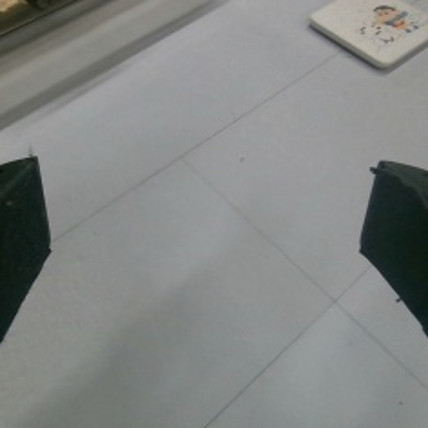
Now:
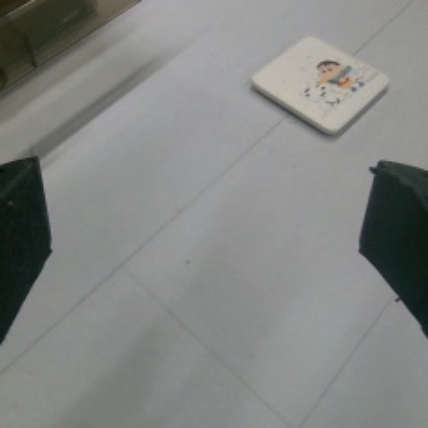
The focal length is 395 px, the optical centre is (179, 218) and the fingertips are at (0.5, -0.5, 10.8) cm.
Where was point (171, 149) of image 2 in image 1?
[230, 69]
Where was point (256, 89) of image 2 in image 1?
[313, 27]
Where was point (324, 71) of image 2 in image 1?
[380, 14]
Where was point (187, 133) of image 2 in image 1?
[246, 57]
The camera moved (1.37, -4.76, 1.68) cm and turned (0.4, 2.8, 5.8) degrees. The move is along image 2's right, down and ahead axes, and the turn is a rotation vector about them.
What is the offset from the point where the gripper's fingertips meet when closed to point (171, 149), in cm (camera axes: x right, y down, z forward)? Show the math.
In image 1: (230, 69)
Lens distortion: small
Without the rotation = (230, 69) rotated by (-0.4, -2.8, -5.8) degrees = (195, 69)
Shift in y = 69 - 149 = -80 px
Pixels from centre = 69 - 218 = -149 px
Depth = (focal length * move down - pixels from centre * move ahead) / shift = (395 * (-4.76) - (-149) * 1.68) / (-80) = (-1880.2 - (-250.32)) / (-80) = -1629.88 / (-80) = 20.4 cm
Right of the camera = (x - centre x) * depth / focal length = (171 - 179) * 20.4 / 395 = -0.4 cm
Down from the camera = (y - centre y) * depth / focal length = (149 - 218) * 20.4 / 395 = -3.6 cm
Offset = (right, down, depth) - fingertips = (-0.4, -3.6, 20.4) - (0.5, -0.5, 10.8) = (-0.9, -3.1, 9.6) cm
If I closed now, would that point be between the fingertips? no
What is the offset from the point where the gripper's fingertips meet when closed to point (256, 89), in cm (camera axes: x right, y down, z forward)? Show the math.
In image 1: (313, 27)
Lens distortion: small
Without the rotation = (313, 27) rotated by (-0.4, -2.8, -5.8) degrees = (272, 22)
Shift in y = 22 - 89 = -67 px
Pixels from centre = 22 - 218 = -196 px
Depth = (focal length * move down - pixels from centre * move ahead) / shift = (395 * (-4.76) - (-196) * 1.68) / (-67) = (-1880.2 - (-329.28)) / (-67) = -1550.92 / (-67) = 23.1 cm
Right of the camera = (x - centre x) * depth / focal length = (256 - 179) * 23.1 / 395 = 4.5 cm
Down from the camera = (y - centre y) * depth / focal length = (89 - 218) * 23.1 / 395 = -7.5 cm
Offset = (right, down, depth) - fingertips = (4.5, -7.5, 23.1) - (0.5, -0.5, 10.8) = (4.0, -7.0, 12.3) cm
If I closed now, would that point be between the fingertips? no
